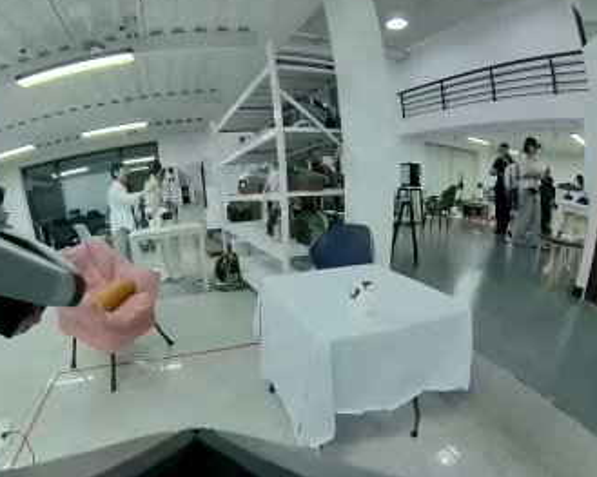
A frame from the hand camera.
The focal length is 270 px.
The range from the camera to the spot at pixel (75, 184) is 439.0 centimetres.
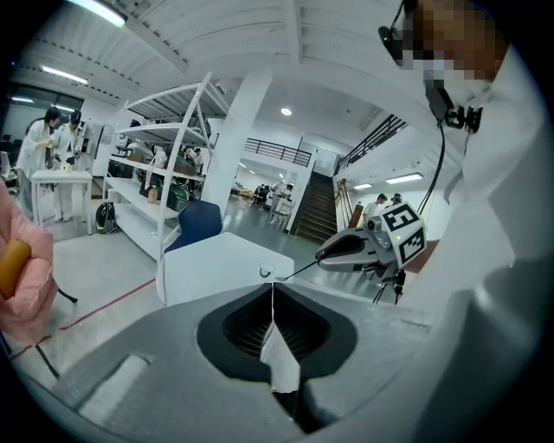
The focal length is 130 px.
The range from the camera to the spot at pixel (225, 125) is 120.0 centimetres.
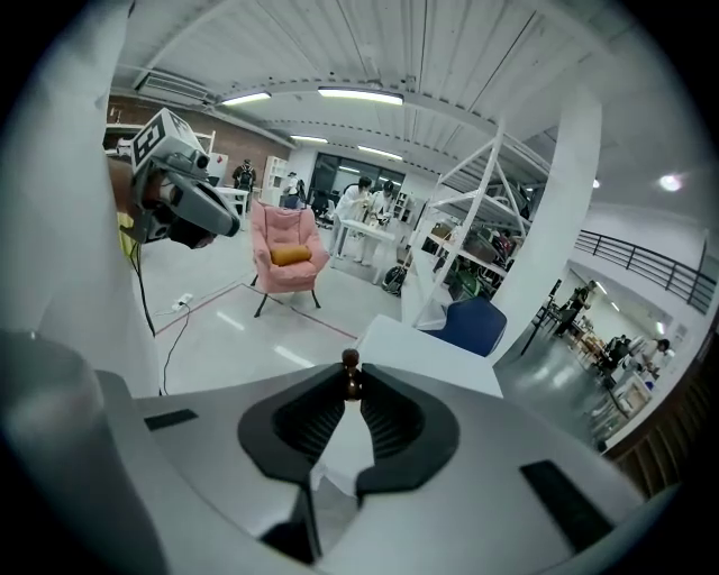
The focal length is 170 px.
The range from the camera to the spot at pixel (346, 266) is 301.0 centimetres.
